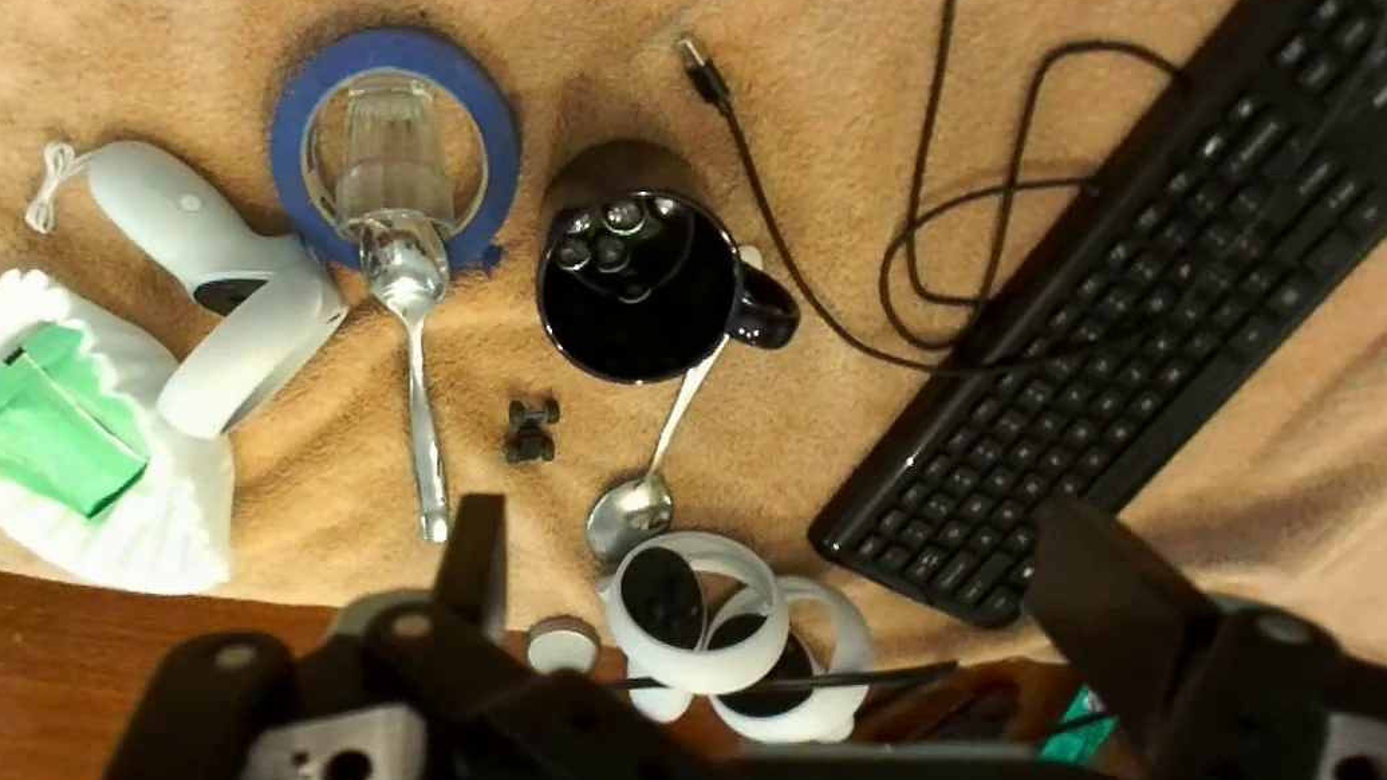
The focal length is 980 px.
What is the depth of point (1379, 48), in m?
0.426
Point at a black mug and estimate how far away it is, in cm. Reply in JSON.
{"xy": [647, 283], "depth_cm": 43.7}
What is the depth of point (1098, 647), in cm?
13.9
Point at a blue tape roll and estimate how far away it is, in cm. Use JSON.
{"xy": [391, 48], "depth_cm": 41.3}
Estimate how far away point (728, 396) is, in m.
0.513
